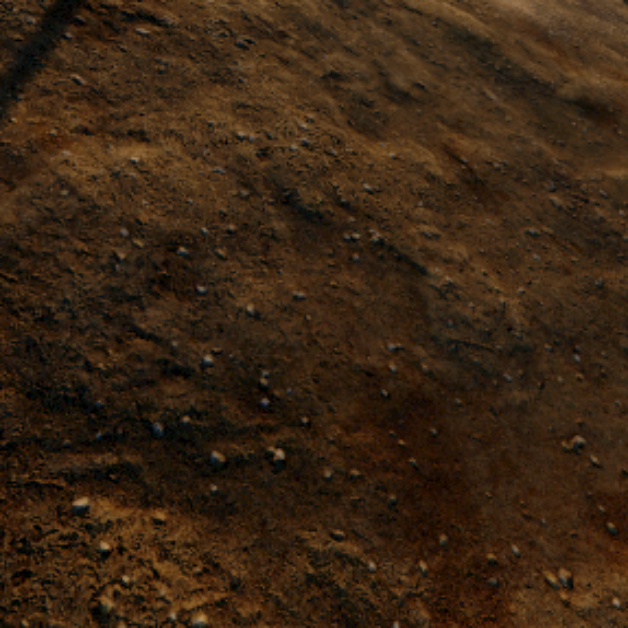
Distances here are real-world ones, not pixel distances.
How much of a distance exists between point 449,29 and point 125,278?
5590mm

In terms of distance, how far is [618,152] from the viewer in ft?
25.0

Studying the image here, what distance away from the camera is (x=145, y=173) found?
423cm

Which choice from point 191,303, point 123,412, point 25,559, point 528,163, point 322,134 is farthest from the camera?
point 528,163

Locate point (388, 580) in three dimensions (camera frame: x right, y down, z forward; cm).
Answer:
(33, 114, 347)

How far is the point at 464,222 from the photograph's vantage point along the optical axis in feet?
17.9

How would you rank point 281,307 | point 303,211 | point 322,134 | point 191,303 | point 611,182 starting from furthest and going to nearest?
point 611,182 > point 322,134 > point 303,211 > point 281,307 > point 191,303

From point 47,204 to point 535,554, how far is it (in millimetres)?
3147

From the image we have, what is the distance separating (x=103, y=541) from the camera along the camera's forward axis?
2.99 metres

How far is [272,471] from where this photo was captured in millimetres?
3534

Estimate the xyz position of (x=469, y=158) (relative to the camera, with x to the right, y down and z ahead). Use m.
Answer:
(1.38, -1.40, 6.08)

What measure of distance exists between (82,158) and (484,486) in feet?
9.64

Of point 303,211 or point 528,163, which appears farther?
point 528,163

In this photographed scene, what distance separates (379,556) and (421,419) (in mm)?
849

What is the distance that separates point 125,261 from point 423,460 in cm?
190

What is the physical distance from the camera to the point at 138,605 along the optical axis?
2917 mm

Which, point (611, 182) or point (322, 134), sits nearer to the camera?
point (322, 134)

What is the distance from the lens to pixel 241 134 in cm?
486

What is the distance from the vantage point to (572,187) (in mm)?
6588

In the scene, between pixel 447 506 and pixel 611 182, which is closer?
pixel 447 506

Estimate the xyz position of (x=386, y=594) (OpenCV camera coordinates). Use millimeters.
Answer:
(315, 1180, 3429)

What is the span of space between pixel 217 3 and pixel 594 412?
14.5ft

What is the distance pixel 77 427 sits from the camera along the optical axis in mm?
3212
